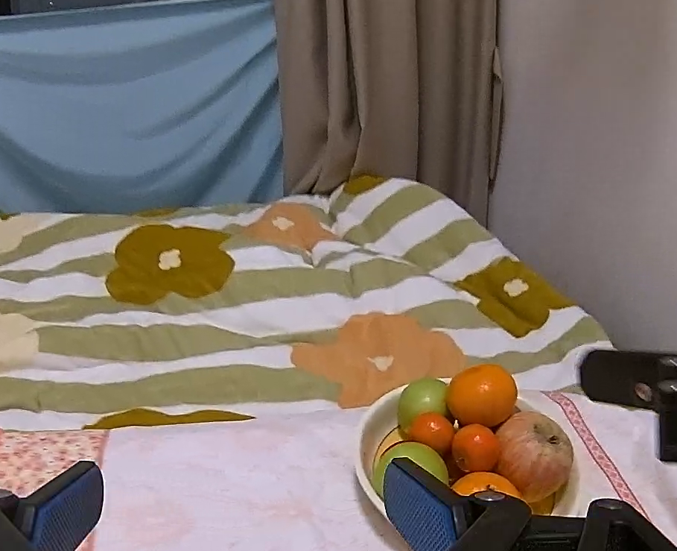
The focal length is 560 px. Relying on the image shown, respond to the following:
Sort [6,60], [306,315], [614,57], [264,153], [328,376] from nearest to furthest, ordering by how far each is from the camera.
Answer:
[328,376] → [306,315] → [614,57] → [6,60] → [264,153]

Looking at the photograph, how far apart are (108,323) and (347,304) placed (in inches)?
16.72

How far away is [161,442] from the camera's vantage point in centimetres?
45.7

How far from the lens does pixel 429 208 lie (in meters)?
1.282

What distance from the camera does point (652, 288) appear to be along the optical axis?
1.069m

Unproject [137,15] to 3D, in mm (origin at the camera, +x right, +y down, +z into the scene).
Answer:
(-517, -735, 1343)

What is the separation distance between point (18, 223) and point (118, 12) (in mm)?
646

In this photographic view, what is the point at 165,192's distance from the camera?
1.573 meters

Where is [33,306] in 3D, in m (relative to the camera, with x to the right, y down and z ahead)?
(-0.573, 0.049, 0.936)

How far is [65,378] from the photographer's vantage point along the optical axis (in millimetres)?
798

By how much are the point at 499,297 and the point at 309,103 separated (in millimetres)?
680

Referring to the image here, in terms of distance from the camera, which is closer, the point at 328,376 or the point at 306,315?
the point at 328,376

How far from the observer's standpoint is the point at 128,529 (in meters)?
0.368

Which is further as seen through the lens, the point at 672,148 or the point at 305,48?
the point at 305,48

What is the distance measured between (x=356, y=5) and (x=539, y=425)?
1.122 m

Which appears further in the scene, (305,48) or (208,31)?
(208,31)

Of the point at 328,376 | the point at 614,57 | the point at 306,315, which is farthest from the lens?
the point at 614,57

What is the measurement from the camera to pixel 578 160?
4.132ft

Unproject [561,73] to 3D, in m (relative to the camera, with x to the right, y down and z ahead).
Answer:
(0.569, -0.511, 1.252)

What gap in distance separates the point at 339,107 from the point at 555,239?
2.114 ft

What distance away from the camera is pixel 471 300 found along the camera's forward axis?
3.473ft

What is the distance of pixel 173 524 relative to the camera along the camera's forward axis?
37.8 cm

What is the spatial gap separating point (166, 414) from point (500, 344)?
56.5cm
